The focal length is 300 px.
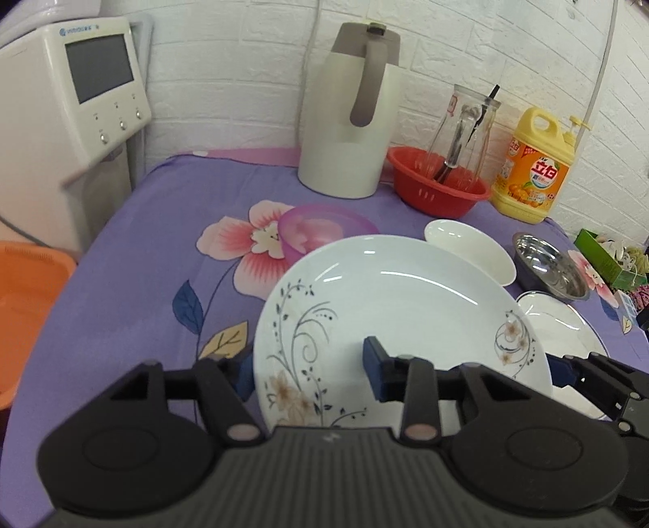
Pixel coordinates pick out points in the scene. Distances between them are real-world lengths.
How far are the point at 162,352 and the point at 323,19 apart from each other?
51.9 centimetres

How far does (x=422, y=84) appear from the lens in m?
0.464

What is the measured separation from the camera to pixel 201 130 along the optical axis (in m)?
0.493

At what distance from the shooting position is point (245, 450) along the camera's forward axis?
0.172 ft

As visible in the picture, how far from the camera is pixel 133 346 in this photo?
0.648 ft

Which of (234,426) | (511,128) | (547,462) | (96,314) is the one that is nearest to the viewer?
(547,462)

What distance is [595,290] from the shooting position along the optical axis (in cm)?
39.9

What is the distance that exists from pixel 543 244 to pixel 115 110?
26.57 inches

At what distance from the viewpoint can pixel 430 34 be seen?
1.307 ft

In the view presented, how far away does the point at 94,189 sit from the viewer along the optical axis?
38.8cm

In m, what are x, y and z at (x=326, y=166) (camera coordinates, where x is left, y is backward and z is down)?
(-0.002, -0.413, -0.137)

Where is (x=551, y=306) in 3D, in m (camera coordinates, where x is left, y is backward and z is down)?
(-0.280, -0.295, 0.051)

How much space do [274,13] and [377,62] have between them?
0.252 m

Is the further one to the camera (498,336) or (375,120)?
(375,120)

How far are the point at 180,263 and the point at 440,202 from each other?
358 mm

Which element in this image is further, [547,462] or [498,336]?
[498,336]

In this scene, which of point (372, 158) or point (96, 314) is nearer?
point (96, 314)

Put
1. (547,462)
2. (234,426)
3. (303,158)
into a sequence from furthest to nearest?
1. (303,158)
2. (234,426)
3. (547,462)

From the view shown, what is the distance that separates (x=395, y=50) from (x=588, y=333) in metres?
0.455

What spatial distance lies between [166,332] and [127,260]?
4.23 inches

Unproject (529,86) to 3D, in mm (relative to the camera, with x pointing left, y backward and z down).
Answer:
(-427, -447, -378)

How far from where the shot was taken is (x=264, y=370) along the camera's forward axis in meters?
0.115

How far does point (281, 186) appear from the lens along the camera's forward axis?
0.432 metres
